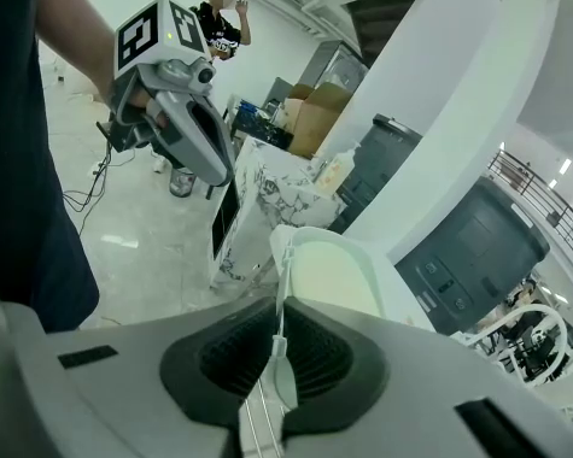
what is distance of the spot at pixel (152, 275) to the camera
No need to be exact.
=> 0.9 m
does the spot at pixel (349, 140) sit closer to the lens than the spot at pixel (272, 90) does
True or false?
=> true
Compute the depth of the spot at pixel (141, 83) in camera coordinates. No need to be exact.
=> 0.1 m
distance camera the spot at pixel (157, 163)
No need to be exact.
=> 1.4 m
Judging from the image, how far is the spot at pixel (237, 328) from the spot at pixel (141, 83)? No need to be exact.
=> 0.2 m
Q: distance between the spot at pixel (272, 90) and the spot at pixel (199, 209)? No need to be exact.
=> 2.9 m
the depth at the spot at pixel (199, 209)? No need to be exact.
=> 1.4 m
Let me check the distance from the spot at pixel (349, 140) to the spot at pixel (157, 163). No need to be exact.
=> 1.7 m
